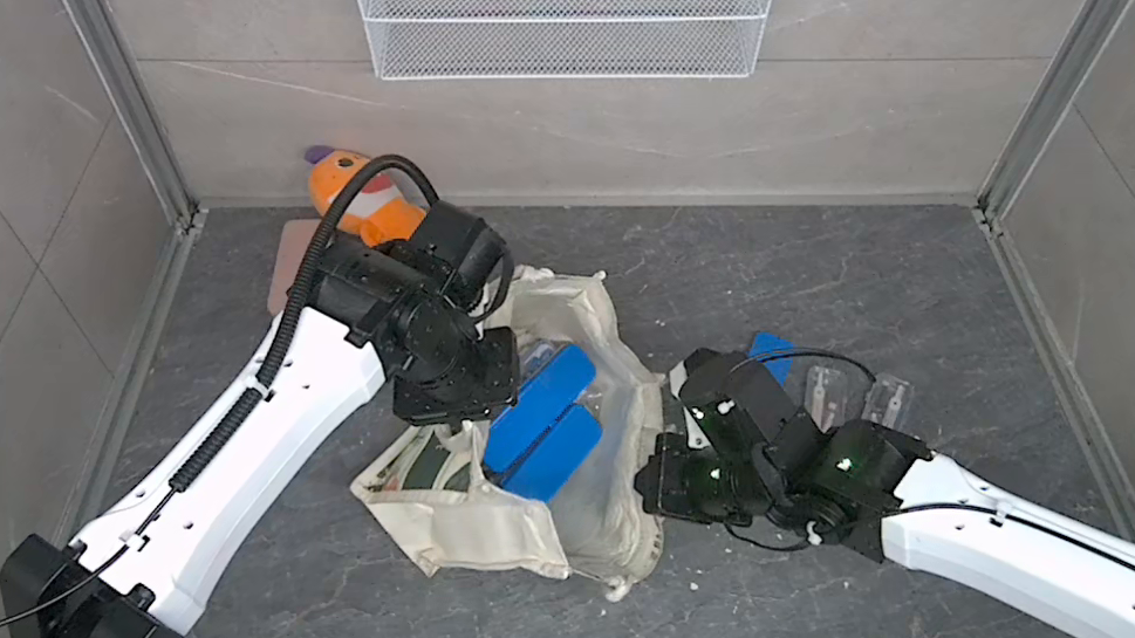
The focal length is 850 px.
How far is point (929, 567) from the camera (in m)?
0.538
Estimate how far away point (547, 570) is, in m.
0.725
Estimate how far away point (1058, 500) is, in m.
0.941
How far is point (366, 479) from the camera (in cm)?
89.2
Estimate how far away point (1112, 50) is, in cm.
104.0
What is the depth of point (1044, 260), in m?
1.189
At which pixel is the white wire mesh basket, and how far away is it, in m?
(431, 15), 0.954 m
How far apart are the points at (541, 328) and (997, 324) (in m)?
0.604
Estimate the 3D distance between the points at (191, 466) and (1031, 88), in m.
1.115
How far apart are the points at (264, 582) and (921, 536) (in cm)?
66.1
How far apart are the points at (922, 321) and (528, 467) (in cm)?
56.5
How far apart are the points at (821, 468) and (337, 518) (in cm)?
56.3
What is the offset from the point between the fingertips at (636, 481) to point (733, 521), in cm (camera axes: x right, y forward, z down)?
7.5, -7.5, 1.6
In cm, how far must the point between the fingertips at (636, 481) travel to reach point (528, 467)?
14.5
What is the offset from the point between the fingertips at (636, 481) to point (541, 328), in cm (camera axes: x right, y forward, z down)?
-9.1, 18.5, -13.3
